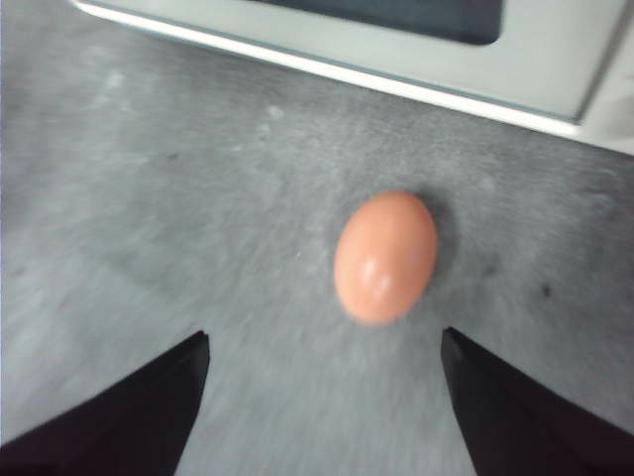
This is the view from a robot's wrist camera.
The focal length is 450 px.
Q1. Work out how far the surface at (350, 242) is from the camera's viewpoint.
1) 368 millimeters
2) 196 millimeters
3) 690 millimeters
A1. 2

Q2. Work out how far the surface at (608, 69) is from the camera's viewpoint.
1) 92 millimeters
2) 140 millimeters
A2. 2

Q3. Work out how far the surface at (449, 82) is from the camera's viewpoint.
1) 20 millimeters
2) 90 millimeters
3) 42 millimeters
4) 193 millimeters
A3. 4

